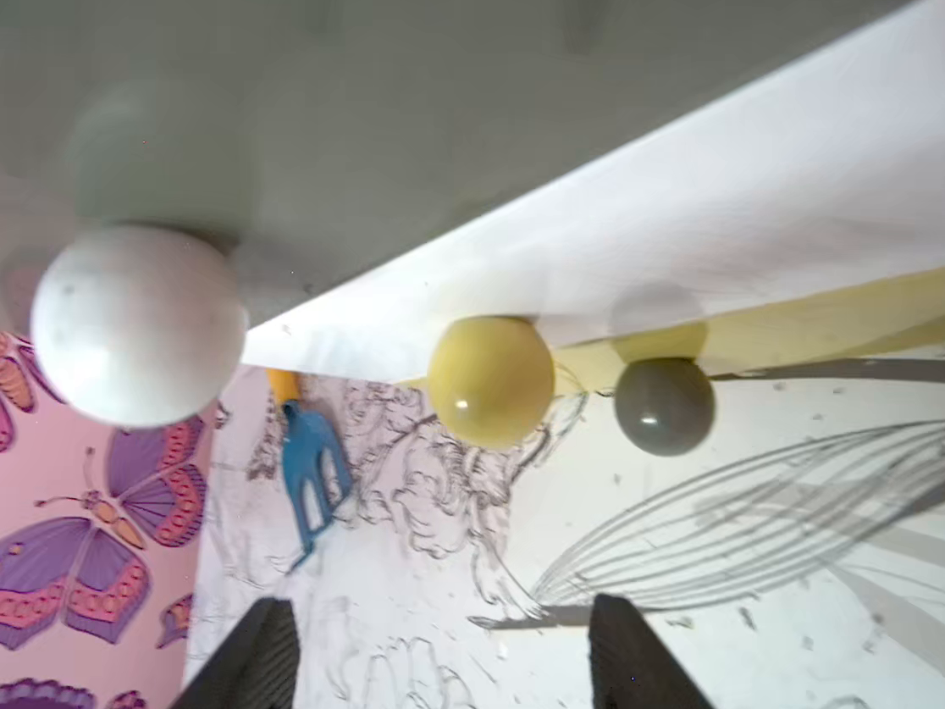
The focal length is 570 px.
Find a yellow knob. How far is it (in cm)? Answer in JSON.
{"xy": [490, 379], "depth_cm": 11.8}
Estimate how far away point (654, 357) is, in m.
0.165
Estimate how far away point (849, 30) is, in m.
0.045
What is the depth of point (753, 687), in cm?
17.3
